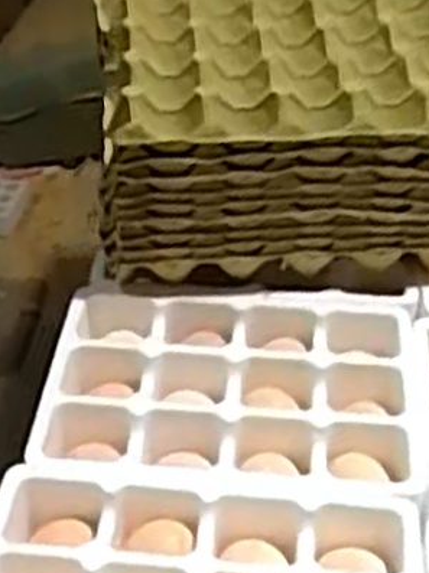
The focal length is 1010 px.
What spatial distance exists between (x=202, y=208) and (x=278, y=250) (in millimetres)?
65

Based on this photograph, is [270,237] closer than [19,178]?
Yes

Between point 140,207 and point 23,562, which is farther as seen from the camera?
point 140,207

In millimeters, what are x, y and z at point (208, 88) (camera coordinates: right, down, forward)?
(-4, -133, 711)

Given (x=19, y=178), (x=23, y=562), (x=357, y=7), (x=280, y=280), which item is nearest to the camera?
(x=23, y=562)

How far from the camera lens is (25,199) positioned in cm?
236.6

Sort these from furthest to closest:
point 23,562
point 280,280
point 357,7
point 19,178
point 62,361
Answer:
point 19,178 → point 357,7 → point 280,280 → point 62,361 → point 23,562

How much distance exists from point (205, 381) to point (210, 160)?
150 millimetres

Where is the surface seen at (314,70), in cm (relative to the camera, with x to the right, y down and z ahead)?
(7.3, -15.6, 76.2)

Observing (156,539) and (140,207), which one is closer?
(156,539)

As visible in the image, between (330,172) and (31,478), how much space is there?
286 millimetres

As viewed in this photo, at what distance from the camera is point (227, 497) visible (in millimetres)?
595

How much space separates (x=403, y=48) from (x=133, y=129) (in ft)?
0.766

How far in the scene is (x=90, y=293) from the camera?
750mm

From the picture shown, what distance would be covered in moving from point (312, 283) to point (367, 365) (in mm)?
100

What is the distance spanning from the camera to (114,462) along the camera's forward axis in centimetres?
61.5

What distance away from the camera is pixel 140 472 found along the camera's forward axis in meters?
0.610

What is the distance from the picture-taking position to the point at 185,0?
82.9 centimetres

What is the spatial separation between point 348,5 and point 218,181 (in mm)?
236

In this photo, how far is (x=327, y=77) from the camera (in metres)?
0.751

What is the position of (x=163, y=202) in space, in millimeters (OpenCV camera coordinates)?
(-34, -56, 701)

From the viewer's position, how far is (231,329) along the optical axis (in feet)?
2.440

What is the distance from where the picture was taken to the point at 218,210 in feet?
2.318
